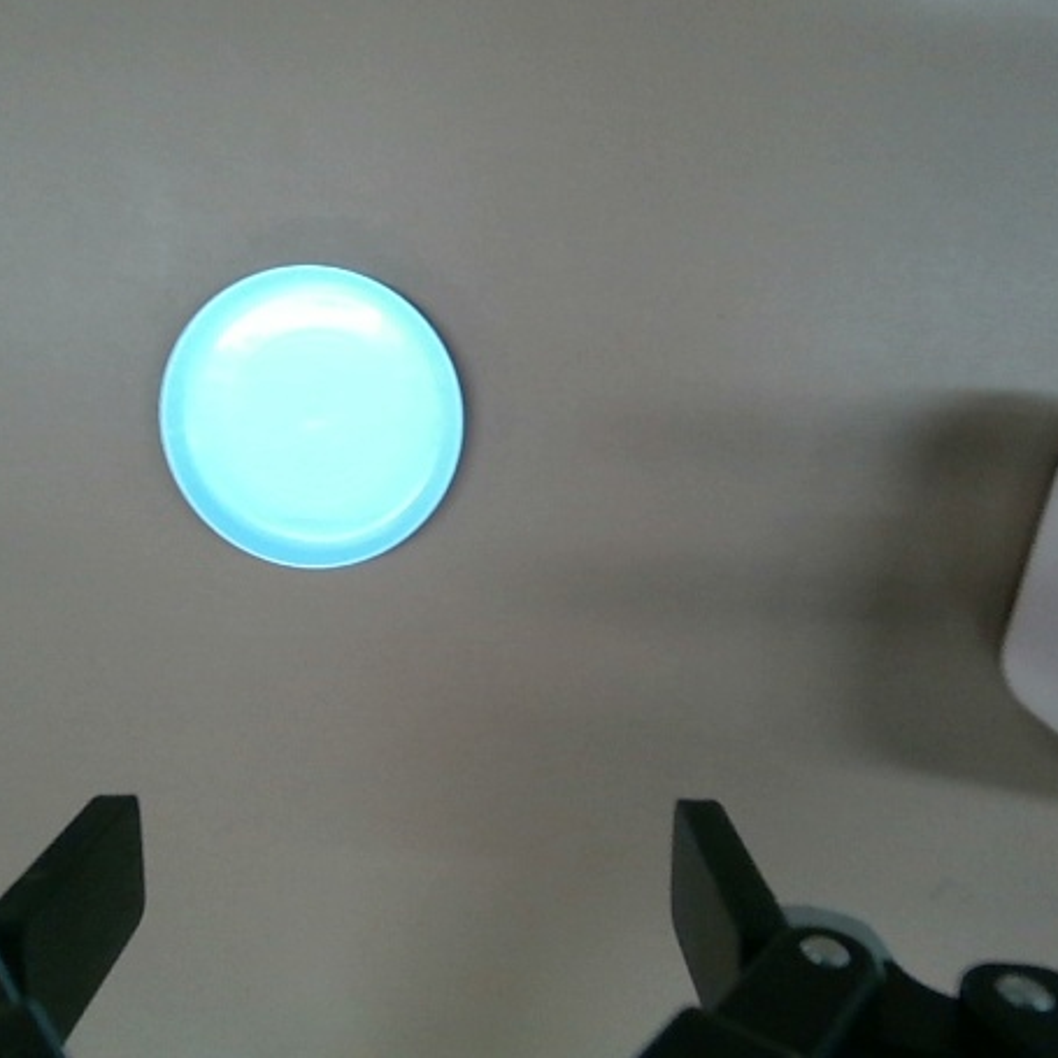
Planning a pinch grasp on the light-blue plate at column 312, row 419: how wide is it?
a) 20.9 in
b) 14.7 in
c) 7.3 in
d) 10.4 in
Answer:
c
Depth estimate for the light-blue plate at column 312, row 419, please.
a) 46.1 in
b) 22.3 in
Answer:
b
